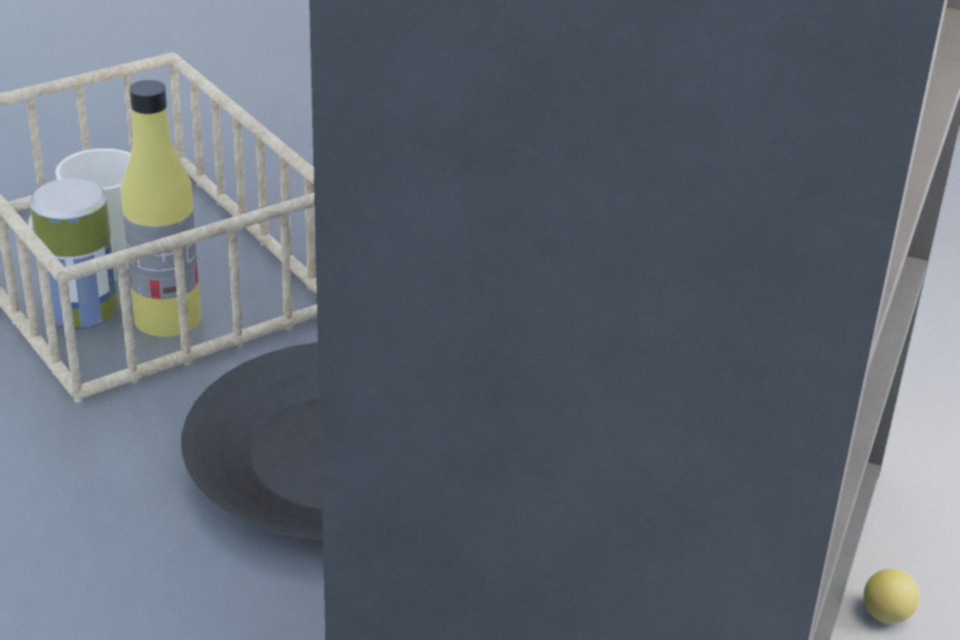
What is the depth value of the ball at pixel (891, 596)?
1.15 metres or so.
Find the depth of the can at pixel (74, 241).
I'd estimate 1.39 metres.
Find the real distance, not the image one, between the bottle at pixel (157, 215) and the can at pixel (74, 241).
It's about 0.08 metres.
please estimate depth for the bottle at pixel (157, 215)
The camera is 1.37 metres from the bottle at pixel (157, 215).
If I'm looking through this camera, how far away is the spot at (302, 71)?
Around 1.89 metres.
